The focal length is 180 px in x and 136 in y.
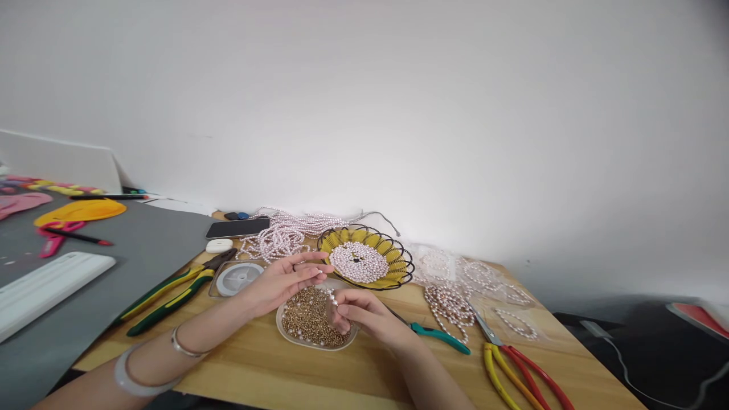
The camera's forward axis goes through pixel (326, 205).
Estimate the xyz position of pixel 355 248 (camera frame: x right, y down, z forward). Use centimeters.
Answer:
(7.4, 14.5, 45.5)

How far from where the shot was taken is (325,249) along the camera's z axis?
16.32 inches

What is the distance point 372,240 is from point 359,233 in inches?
1.67

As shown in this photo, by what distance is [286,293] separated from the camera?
266 millimetres

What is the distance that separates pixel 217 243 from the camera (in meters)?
0.400

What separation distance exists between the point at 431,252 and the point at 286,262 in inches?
15.96

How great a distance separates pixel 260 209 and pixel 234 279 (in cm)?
26.3

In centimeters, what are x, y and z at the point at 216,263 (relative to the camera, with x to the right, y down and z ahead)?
(-22.0, 15.4, 35.8)

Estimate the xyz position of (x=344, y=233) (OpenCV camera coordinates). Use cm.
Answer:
(4.8, 9.7, 47.5)

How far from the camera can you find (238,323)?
230 millimetres

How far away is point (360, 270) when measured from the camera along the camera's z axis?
15.30 inches

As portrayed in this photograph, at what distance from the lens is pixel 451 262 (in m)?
0.463

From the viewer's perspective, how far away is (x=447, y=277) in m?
0.422

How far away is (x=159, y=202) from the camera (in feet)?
1.713

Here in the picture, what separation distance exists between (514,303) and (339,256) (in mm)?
416

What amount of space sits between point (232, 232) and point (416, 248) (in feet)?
3.049

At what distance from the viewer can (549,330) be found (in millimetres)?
358
